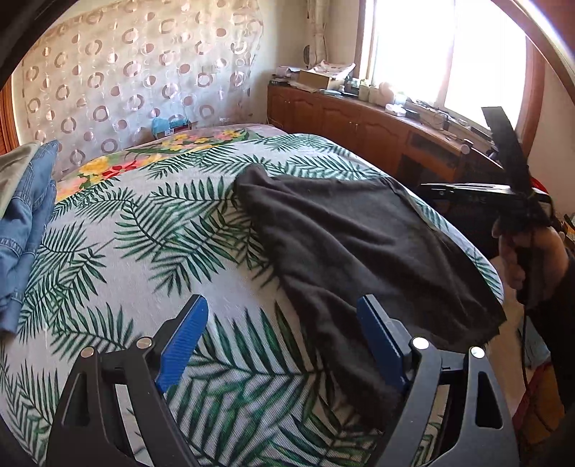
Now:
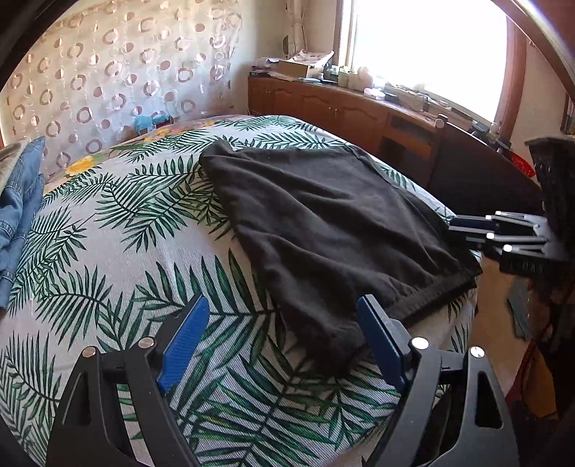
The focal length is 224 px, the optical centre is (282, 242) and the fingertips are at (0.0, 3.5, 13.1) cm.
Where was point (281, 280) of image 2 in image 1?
[334, 342]
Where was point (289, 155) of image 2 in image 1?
[329, 188]
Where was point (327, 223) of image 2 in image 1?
[375, 275]
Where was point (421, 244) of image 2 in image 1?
[457, 295]
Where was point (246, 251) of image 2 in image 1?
[294, 306]
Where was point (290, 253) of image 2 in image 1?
[342, 312]
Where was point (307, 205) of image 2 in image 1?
[353, 252]
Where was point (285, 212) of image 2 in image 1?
[333, 262]
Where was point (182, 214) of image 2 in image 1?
[217, 253]
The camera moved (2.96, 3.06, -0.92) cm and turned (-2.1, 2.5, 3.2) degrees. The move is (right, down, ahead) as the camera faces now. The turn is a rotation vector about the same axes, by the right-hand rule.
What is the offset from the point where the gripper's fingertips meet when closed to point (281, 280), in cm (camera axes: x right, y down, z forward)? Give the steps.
In image 1: (334, 342)
Lens distortion: too large to triangulate
Depth by eye ≈ 13.6 cm
Right of the camera = (x − centre x) × depth / focal length = (281 − 282) × 13.6 / 224 = -0.1 cm
Down from the camera = (y − centre y) × depth / focal length = (280 − 242) × 13.6 / 224 = 2.3 cm
Offset = (right, down, depth) − fingertips = (-0.1, 2.3, 13.6) − (0.0, 3.5, 13.1) = (-0.1, -1.2, 0.5) cm
Between the fingers? maybe
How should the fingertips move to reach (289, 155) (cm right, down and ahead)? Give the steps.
In image 1: (329, 188)
Lens distortion: small
With the camera's turn undone = (329, 188) rotated by (2.1, -2.5, -3.2) degrees = (316, 177)
Disparity in x = 316 − 289 = 27 px
Pixels from centre = 316 − 282 = 34 px
Depth = (focal length × move right − pixels from centre × move ahead) / disparity = (224 × 2.96 − 34 × (-0.92)) / 27 = (663.04 − (-31.28)) / 27 = 694.32 / 27 = 25.7 cm
Right of the camera ≈ 0.8 cm
Down from the camera ≈ -10.5 cm
Offset = (right, down, depth) − fingertips = (0.8, -10.5, 25.7) − (0.0, 3.5, 13.1) = (0.8, -14.0, 12.6) cm
Between the fingers? no
